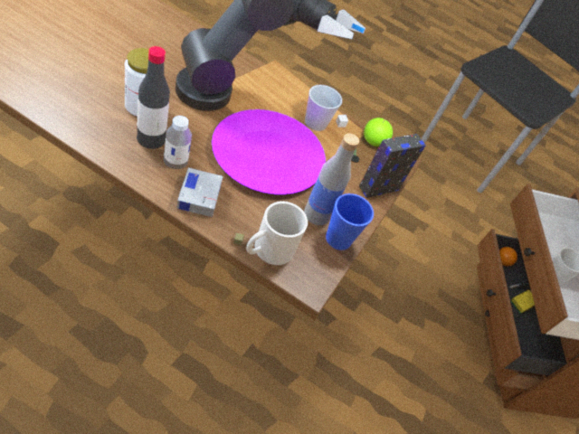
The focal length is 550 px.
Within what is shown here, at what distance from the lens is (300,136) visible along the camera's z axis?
51.94 inches

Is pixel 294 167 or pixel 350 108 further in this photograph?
pixel 350 108

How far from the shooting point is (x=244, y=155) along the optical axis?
125.0 centimetres

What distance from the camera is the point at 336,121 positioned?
4.604 ft

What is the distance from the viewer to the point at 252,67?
57.29 inches

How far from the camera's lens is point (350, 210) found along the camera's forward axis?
1146 mm

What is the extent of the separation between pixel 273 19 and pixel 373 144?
1.266 ft

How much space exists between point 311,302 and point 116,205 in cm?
126.0

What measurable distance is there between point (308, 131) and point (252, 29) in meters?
0.269

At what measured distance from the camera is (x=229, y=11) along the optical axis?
1.187 m

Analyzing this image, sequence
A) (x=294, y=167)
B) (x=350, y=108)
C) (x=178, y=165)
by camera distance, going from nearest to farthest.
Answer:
(x=178, y=165), (x=294, y=167), (x=350, y=108)

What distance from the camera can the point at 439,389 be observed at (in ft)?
6.388

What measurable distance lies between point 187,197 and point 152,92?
0.214m

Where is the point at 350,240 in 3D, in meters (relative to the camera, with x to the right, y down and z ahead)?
(0.125, 0.049, 1.125)

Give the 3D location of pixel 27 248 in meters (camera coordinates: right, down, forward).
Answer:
(-0.883, 0.105, 1.908)

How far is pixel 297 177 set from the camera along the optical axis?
1240 mm

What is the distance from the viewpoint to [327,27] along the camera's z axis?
4.300ft

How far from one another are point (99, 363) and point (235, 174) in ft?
2.938

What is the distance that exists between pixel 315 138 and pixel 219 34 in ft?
1.043

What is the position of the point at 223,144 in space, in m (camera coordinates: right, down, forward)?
(-0.146, -0.163, 1.243)

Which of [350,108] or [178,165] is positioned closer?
[178,165]

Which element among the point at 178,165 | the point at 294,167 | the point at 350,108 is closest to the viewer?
the point at 178,165
